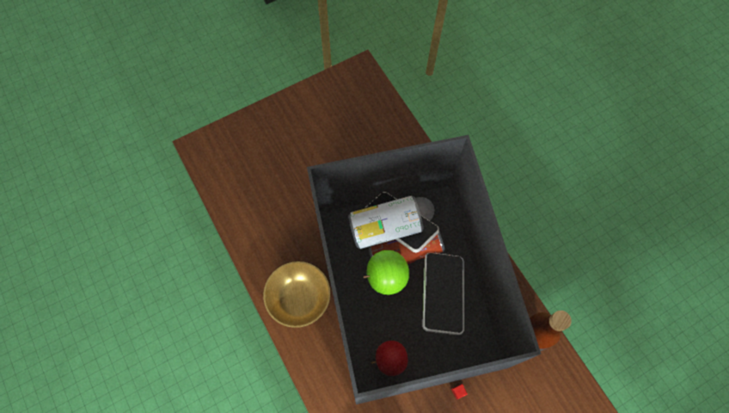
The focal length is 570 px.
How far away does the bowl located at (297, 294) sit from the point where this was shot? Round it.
around 115 cm
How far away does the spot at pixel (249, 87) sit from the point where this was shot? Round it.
around 210 cm
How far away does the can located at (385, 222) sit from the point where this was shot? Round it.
around 98 cm
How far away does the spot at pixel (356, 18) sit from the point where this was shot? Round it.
around 222 cm
